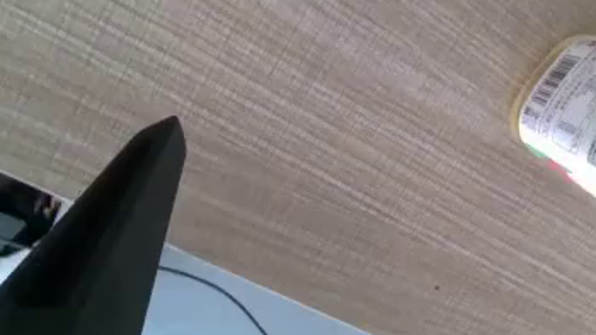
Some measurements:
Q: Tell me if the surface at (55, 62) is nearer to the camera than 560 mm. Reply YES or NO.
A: YES
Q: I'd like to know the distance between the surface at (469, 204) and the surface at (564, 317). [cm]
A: ~9.4 cm
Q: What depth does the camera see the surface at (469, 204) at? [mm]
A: ~270 mm
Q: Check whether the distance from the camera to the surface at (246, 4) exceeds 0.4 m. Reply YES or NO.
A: NO
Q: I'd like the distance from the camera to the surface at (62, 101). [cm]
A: ~24.4 cm
